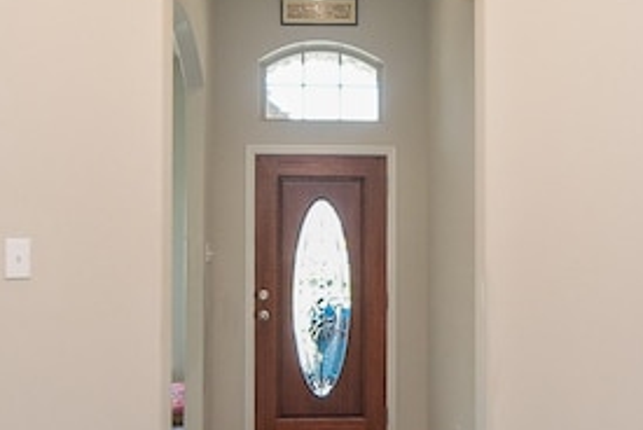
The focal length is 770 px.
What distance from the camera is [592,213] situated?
7.79 ft

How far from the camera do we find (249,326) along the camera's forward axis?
5206 millimetres

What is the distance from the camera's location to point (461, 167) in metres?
3.89

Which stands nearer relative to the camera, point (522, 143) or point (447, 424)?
point (522, 143)

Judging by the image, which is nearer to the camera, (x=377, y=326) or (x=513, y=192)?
(x=513, y=192)

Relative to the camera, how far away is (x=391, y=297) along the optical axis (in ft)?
17.2

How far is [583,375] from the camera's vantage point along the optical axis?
7.71 ft

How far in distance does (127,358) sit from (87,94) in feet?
2.76

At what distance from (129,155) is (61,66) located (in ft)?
1.11

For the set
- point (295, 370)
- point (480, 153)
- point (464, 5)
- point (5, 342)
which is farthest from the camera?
point (295, 370)

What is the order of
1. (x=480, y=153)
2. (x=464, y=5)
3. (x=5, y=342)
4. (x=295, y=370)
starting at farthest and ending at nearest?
(x=295, y=370)
(x=464, y=5)
(x=480, y=153)
(x=5, y=342)

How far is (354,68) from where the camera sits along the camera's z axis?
215 inches

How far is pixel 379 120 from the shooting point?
5351 mm

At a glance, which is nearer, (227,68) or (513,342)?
(513,342)

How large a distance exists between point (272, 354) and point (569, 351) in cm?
308

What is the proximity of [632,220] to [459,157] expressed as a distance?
1722mm

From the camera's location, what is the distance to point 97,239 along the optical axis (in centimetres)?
242

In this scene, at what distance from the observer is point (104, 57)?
2494mm

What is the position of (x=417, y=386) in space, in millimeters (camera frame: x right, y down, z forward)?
(660, 1190, 5239)

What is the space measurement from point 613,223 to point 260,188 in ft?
10.6

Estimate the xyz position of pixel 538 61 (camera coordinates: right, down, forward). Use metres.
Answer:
(0.70, -0.49, 2.55)

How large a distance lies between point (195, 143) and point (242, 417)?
1.86m

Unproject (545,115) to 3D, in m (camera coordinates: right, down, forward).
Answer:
(0.72, -0.31, 2.51)
